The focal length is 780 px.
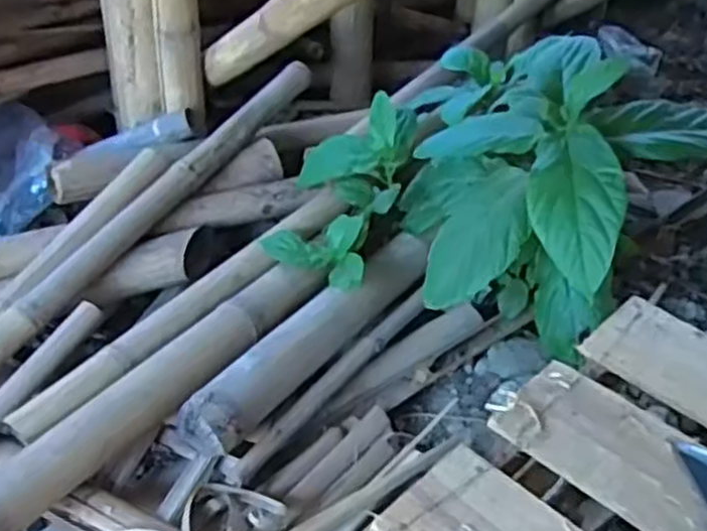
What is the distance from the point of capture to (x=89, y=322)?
3.361ft

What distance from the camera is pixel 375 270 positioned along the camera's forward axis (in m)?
1.17

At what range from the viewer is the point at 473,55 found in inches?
51.02

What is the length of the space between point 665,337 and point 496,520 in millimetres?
243

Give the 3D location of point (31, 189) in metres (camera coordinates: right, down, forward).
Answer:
(-0.530, -0.123, 1.301)

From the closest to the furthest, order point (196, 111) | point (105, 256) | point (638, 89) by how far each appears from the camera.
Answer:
point (105, 256), point (196, 111), point (638, 89)

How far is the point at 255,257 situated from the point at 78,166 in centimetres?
31.7

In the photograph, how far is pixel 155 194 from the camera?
115.1 cm

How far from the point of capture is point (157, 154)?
3.844 ft

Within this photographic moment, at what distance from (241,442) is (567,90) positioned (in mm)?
618

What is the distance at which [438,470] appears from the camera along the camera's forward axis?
53.4 cm

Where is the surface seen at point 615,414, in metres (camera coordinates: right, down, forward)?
(0.197, 0.112, 0.577)

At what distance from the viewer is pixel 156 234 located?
45.74 inches

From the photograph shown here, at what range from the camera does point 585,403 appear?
0.58m

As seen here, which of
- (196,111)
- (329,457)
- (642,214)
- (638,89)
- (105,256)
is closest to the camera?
(329,457)

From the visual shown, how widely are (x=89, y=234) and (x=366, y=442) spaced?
0.47 metres

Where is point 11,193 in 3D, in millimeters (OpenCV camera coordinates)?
(-555, -115, 1284)

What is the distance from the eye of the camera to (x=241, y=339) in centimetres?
102.8

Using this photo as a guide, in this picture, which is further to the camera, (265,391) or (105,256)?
(105,256)

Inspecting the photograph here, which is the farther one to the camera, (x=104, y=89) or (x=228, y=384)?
(x=104, y=89)

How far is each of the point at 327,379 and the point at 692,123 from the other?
584 millimetres

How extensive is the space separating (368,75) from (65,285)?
34.71 inches

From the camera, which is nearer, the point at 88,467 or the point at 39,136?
the point at 88,467
